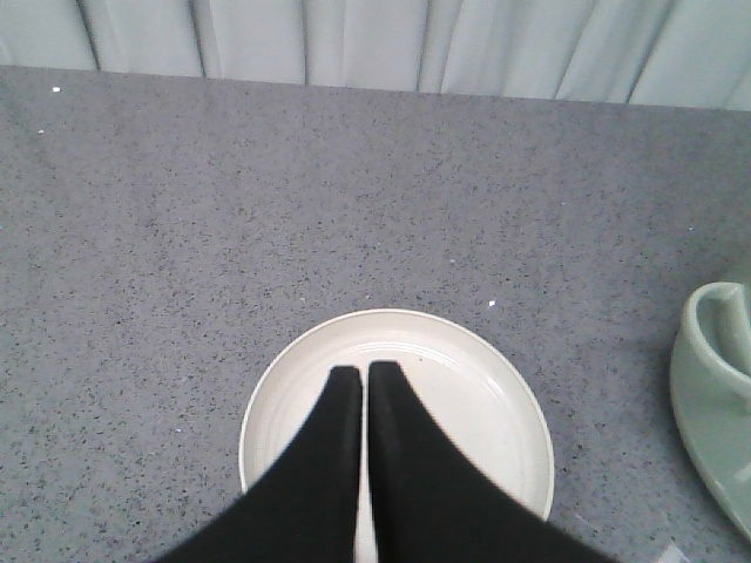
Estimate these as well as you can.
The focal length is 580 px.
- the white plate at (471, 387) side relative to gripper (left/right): right
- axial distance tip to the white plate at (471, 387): 24.7 cm
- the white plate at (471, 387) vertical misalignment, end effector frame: 16.6 cm down
